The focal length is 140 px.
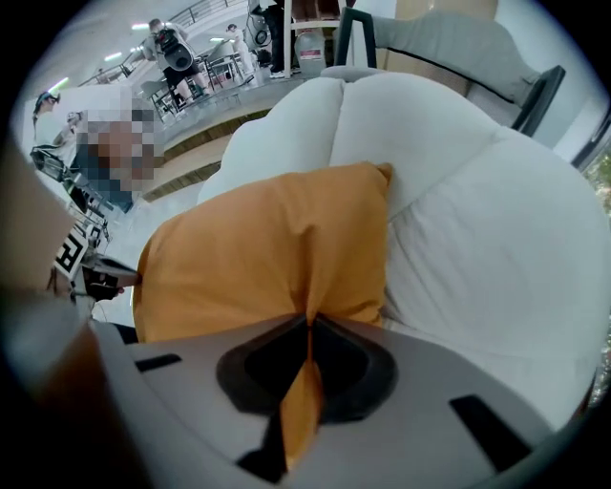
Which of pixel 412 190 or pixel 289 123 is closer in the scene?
pixel 412 190

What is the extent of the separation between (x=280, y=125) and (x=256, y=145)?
0.079 m

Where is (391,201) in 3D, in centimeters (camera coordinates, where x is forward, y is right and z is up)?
(18.4, 11.4, 6.3)

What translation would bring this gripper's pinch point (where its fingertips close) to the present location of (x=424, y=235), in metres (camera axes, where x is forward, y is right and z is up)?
(0.042, 0.144, 0.065)

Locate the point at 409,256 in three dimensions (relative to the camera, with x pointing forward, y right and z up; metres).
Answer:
(0.166, 0.127, -0.014)

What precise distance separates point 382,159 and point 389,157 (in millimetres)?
12

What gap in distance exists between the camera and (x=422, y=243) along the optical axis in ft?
0.497

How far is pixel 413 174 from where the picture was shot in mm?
148

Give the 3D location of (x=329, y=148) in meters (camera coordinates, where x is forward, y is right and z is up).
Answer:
(0.254, 0.037, 0.192)

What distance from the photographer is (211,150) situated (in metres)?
0.719

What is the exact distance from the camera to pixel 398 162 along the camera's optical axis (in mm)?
157

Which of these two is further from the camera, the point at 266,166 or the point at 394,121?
the point at 266,166

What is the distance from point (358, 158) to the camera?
7.93 inches

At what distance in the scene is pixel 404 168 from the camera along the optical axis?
15.4 centimetres

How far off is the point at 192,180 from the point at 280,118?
0.830 meters

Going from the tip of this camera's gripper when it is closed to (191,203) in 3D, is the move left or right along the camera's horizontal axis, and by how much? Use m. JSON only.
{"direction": "left", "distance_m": 0.705}

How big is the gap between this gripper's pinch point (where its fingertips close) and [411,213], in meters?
0.177

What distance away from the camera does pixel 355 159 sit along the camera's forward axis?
0.676ft

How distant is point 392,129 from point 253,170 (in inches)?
12.15

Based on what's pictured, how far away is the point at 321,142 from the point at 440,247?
26.7 cm

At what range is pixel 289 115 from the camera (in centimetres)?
24.4

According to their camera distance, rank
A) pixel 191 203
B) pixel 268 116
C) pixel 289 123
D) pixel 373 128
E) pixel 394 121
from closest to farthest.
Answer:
pixel 394 121
pixel 373 128
pixel 289 123
pixel 268 116
pixel 191 203

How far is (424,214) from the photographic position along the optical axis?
148 mm

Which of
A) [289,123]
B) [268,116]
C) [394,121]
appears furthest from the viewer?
[268,116]

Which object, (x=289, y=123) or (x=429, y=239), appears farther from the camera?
(x=289, y=123)

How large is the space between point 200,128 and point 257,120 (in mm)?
921
